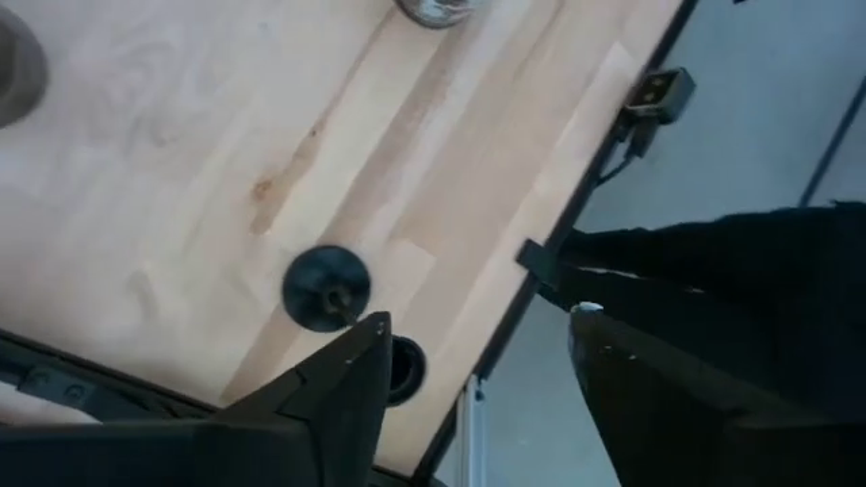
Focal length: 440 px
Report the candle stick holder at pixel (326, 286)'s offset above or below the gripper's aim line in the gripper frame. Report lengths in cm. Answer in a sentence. The TCP, moving up or down in the end effector's frame to center on the candle stick holder at pixel (326, 286), needs to go 8.8 centimetres down.
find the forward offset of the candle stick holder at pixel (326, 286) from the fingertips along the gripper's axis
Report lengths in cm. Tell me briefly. About 21.1 centimetres along the axis.
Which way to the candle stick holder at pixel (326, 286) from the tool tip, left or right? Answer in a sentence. For the candle stick holder at pixel (326, 286), it's left.
